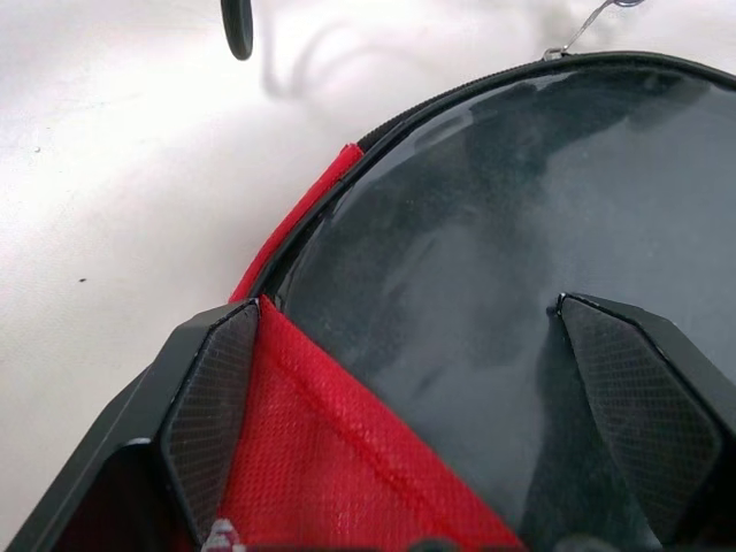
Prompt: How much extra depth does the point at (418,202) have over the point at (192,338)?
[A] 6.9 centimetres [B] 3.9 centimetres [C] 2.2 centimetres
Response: B

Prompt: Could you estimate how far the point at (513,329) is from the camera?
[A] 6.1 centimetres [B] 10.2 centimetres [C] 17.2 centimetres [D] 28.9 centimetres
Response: B

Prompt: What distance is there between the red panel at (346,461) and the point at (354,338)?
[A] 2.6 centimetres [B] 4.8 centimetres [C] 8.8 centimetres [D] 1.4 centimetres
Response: A

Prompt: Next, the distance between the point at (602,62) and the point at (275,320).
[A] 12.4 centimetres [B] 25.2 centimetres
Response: A

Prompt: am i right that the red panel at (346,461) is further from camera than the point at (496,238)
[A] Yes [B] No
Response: B

